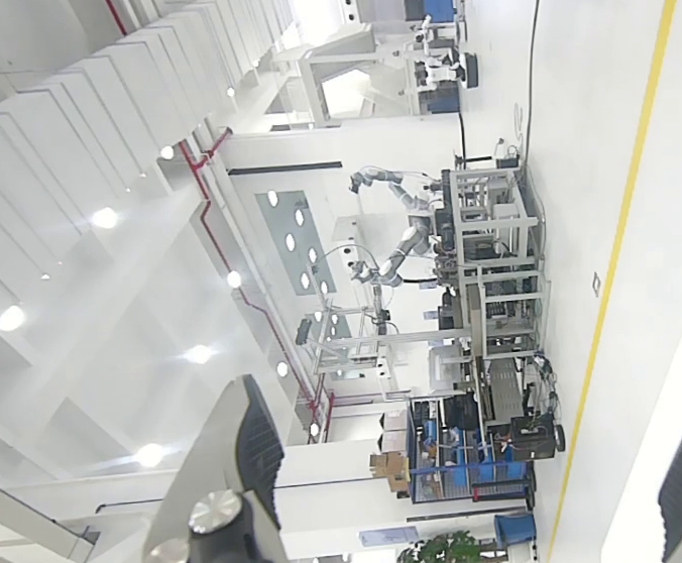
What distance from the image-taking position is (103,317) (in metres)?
5.200

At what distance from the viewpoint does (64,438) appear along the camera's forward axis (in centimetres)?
515.3

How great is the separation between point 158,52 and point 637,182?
5066mm

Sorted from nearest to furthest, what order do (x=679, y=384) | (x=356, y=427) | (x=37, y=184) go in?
(x=679, y=384) < (x=37, y=184) < (x=356, y=427)

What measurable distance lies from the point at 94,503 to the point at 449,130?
6.071m

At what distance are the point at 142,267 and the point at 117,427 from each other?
173.2 centimetres

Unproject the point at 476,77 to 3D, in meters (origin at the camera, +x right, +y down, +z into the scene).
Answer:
(1.941, -2.837, 6.433)

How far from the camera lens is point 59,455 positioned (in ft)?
16.775

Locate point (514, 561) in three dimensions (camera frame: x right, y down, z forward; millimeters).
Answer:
(2225, 3735, 5166)

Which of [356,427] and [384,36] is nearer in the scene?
[384,36]

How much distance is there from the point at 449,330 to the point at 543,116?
213.7cm

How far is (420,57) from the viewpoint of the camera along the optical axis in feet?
20.486

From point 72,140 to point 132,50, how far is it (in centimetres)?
116.6

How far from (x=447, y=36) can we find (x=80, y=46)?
4133 millimetres

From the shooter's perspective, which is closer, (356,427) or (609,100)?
(609,100)

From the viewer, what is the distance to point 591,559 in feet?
9.339

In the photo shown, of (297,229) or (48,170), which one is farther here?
(297,229)

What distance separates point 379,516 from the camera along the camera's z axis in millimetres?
5571

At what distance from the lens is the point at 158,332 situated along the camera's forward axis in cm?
619.0

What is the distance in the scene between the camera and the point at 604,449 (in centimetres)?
250.9

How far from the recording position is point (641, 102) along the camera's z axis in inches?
74.19

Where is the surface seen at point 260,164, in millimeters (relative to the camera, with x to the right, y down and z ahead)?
(-1001, -1612, 7402)

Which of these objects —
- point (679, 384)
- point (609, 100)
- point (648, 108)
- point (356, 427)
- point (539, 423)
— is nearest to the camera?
point (679, 384)
